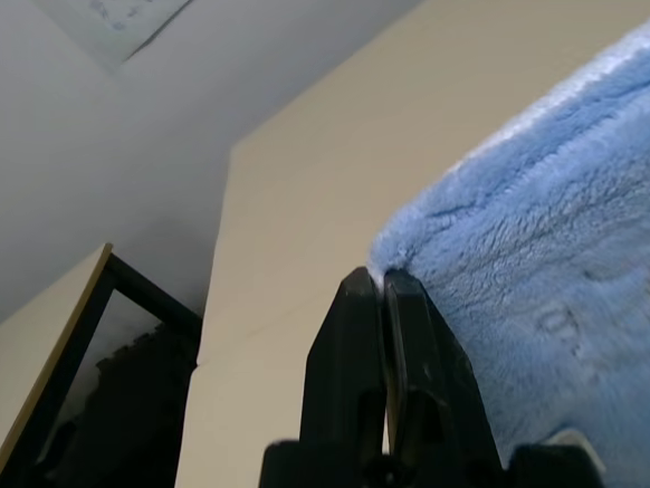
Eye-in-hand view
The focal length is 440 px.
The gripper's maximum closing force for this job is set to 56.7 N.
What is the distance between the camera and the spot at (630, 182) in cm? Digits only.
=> 11.3
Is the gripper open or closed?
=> Closed, or nearly so
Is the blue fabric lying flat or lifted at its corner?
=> Lifted at its corner
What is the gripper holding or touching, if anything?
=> The gripper is pinching the corner of a fuzzy blue cloth.
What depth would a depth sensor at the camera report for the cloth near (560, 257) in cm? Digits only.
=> 12.0
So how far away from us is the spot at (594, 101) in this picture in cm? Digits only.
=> 10.7
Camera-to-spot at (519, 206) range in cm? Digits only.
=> 11.3
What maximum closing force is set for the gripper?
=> 56.7 N
